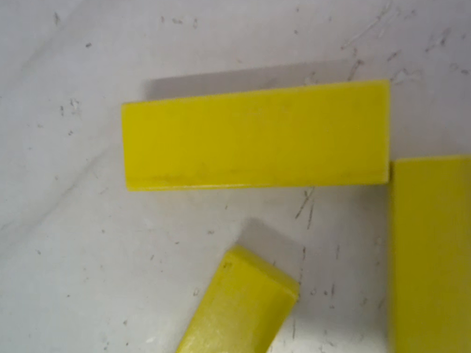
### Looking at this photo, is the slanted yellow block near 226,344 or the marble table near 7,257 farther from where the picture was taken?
The marble table

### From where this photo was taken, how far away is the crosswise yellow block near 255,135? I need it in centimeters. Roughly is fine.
10 centimeters

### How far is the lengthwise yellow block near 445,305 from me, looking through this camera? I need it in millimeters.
96 millimeters

